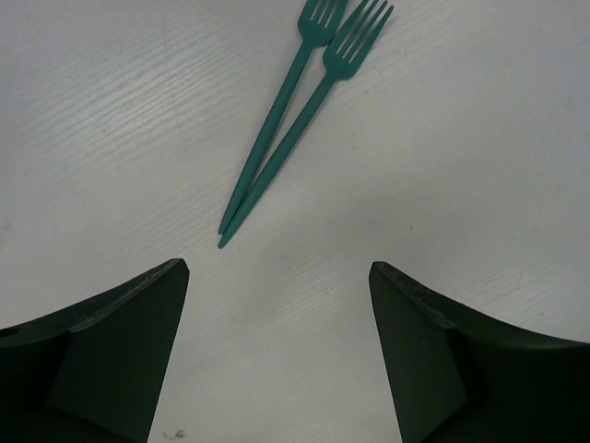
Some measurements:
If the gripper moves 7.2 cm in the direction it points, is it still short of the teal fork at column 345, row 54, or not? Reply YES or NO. YES
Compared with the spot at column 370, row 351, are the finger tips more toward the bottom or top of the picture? The finger tips are nearer the top of the picture than the spot at column 370, row 351.
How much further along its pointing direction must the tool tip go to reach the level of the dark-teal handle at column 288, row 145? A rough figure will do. 10 cm along the approach axis.
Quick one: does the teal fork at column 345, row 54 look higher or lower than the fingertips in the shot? The teal fork at column 345, row 54 is higher in the shot.
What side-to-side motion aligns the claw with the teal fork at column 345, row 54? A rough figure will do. About 4 cm to the right.
